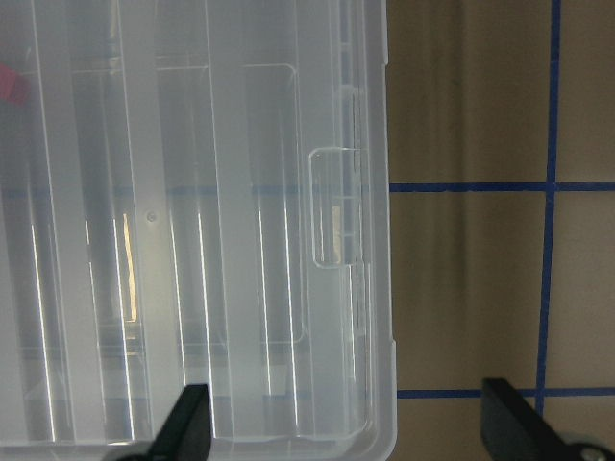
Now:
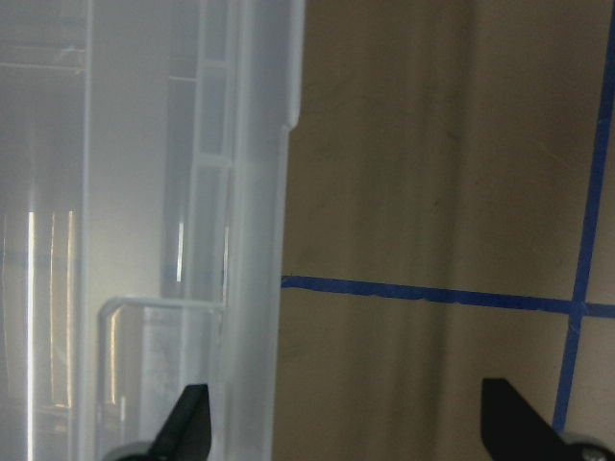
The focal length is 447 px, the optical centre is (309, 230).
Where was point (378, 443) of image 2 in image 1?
[427, 289]
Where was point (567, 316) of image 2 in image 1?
[544, 192]
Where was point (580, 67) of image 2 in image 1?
[534, 27]
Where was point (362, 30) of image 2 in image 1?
[390, 21]
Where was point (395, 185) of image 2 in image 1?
[421, 118]
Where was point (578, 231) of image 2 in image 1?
[545, 135]
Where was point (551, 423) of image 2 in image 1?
[541, 267]
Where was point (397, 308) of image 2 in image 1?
[431, 198]
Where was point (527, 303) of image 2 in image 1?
[516, 187]
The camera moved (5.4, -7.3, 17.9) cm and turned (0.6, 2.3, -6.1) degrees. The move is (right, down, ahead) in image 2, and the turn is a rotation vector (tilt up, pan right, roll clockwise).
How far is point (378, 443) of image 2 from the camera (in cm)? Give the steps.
In image 1: (427, 289)
Lens distortion: small
Without the rotation = (427, 289) rotated by (-0.6, -2.3, 6.1) degrees = (401, 304)
Parallax in y = 304 - 443 = -139 px
Pixels from centre = 304 - 230 = 74 px
Depth = (focal length * move down - pixels from centre * move ahead) / parallax = (447 * (-7.3) - 74 * 17.9) / (-139) = (-3263.1 - 1324.6) / (-139) = -4587.7 / (-139) = 33.0 cm
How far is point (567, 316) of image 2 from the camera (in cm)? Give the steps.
In image 1: (544, 192)
Lens distortion: small
Without the rotation = (544, 192) rotated by (-0.6, -2.3, 6.1) degrees = (524, 221)
Parallax in y = 221 - 316 = -95 px
Pixels from centre = 221 - 230 = -9 px
Depth = (focal length * move down - pixels from centre * move ahead) / parallax = (447 * (-7.3) - (-9) * 17.9) / (-95) = (-3263.1 - (-161.1)) / (-95) = -3102 / (-95) = 32.7 cm
